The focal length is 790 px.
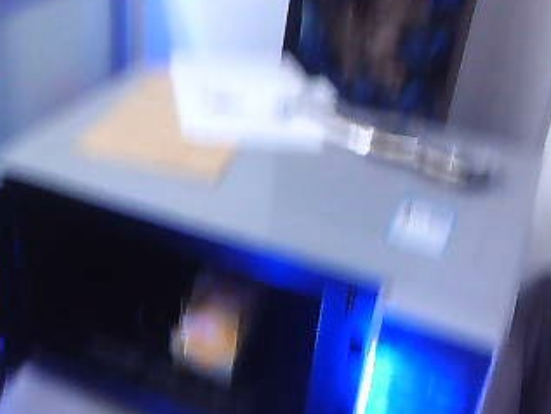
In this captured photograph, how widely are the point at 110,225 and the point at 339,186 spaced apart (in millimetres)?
202

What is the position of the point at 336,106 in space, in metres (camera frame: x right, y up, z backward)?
(0.064, 0.105, -0.839)

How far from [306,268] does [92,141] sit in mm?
252

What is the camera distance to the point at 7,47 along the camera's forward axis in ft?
2.978

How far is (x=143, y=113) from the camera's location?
0.787 meters

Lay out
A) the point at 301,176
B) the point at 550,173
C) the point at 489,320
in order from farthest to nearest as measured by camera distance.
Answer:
the point at 550,173, the point at 301,176, the point at 489,320

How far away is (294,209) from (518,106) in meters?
0.545

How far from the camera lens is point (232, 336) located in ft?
2.543

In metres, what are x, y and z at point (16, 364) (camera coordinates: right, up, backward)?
(-0.262, -0.160, -0.788)

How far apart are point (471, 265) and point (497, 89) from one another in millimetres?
532

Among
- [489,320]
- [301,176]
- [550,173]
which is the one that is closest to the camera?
[489,320]

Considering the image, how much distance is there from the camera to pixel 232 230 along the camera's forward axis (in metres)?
0.621

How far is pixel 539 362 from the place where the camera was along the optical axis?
83.6 cm

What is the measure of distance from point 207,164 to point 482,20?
0.514m

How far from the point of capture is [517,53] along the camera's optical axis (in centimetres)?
105.8

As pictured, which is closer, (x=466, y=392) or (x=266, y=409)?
(x=466, y=392)

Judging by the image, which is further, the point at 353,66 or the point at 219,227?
the point at 353,66

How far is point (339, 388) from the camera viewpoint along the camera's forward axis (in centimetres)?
65.3

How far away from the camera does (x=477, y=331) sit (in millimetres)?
551

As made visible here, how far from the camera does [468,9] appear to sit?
0.936 m

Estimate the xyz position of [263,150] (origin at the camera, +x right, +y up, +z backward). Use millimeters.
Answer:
(-11, 53, -743)

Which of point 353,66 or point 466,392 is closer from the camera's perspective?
point 466,392
